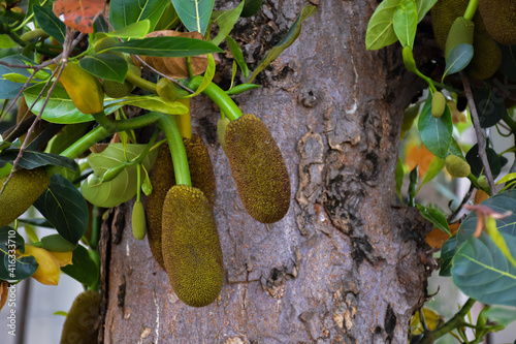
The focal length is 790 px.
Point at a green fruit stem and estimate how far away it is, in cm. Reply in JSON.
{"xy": [175, 149], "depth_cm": 114.1}
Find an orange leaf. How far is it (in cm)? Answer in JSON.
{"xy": [441, 236], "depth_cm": 136.4}
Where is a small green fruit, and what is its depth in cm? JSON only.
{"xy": [138, 221], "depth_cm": 116.0}
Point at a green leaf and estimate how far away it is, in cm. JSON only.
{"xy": [166, 47], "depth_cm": 100.2}
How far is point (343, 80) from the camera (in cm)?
135.4
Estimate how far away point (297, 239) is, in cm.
125.7
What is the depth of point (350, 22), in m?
1.40
